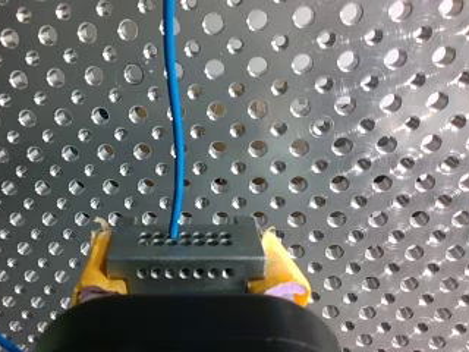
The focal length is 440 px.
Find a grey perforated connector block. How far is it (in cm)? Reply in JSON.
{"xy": [207, 261], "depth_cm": 11.6}
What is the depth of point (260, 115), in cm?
21.7
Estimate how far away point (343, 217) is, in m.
0.23
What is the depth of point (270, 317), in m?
0.08
